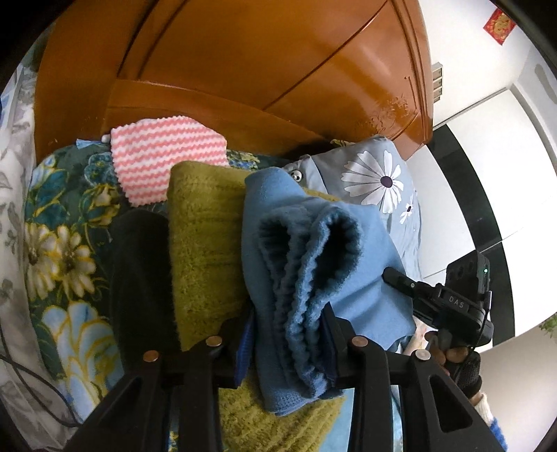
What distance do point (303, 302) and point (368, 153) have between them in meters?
0.51

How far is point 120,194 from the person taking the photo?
0.22 meters

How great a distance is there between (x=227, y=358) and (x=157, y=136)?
1.062ft

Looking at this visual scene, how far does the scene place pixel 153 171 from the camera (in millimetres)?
264

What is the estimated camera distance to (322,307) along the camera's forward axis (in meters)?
0.10

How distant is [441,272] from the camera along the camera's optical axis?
1354mm

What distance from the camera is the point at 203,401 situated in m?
0.05

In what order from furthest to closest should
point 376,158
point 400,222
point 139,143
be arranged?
point 400,222
point 376,158
point 139,143

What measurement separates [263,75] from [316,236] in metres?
0.32

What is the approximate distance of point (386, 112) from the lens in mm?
507

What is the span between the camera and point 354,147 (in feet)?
1.62

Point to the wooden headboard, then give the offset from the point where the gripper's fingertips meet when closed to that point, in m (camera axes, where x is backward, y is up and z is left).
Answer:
(261,70), offset (-0.120, 0.307, 0.031)

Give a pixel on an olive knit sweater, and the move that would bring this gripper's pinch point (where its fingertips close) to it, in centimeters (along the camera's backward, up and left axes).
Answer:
[205, 250], offset (0.7, 3.0, 4.6)

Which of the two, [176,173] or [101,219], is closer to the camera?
[176,173]

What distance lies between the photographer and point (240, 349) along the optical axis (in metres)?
0.08

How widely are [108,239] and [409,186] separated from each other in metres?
0.71

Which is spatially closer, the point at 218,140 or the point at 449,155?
the point at 218,140

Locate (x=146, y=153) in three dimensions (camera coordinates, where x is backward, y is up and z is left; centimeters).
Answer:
(-25.1, 13.6, 20.2)

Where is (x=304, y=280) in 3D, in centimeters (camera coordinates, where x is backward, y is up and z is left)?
(-9.4, -1.7, -1.0)
